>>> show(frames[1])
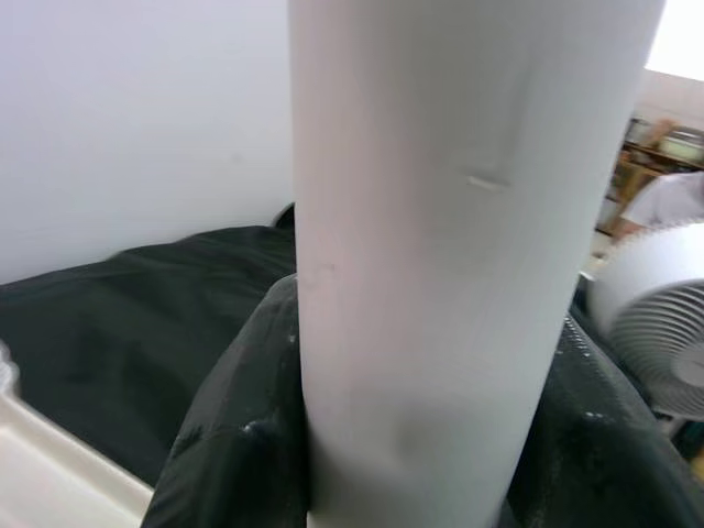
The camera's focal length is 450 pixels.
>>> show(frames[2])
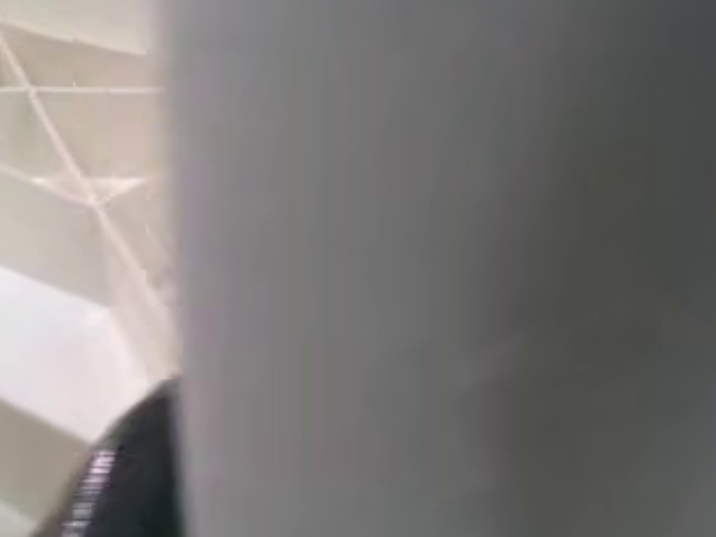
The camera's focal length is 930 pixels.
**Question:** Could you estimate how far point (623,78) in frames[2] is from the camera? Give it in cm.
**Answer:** Somewhere near 4.5 centimeters.

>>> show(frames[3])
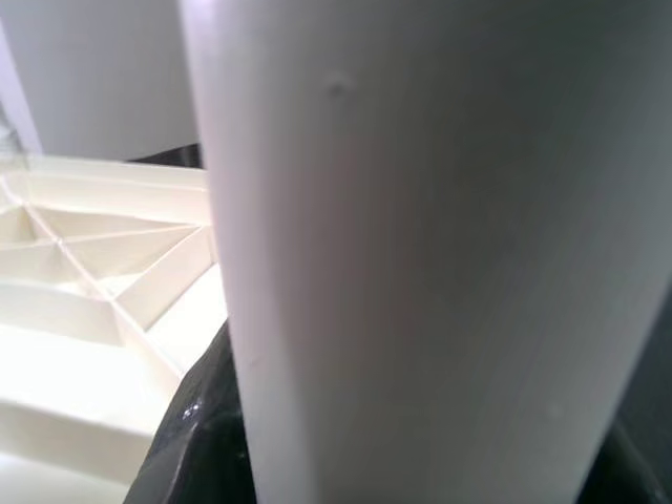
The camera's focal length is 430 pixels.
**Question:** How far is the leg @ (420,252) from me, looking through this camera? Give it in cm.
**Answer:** It's roughly 4.8 centimeters from the lens.

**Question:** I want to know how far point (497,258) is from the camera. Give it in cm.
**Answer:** Roughly 4.8 centimeters.

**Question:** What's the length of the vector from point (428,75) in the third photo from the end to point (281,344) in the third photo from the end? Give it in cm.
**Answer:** About 4.1 centimeters, straight-line.

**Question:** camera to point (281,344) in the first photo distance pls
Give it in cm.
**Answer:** About 6.5 centimeters from the camera.

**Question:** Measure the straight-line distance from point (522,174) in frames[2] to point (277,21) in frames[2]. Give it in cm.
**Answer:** About 1.6 centimeters apart.

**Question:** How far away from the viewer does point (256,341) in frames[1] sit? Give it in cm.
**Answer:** The depth is 6.6 centimeters.

